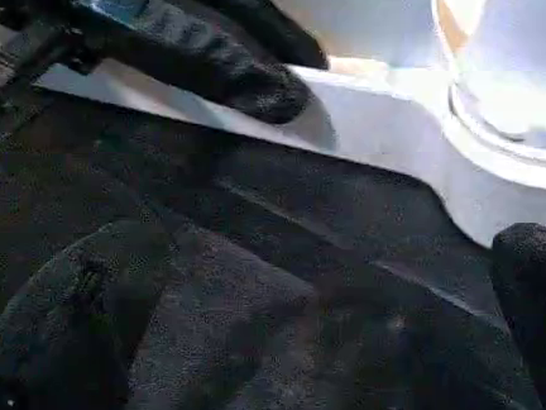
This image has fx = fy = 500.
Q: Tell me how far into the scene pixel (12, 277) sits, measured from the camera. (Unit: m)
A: 0.222
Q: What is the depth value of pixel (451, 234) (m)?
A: 0.189
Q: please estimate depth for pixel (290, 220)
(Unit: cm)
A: 20.9
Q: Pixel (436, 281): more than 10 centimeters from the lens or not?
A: yes
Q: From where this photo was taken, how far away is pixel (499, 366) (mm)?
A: 158
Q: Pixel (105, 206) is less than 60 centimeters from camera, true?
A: yes
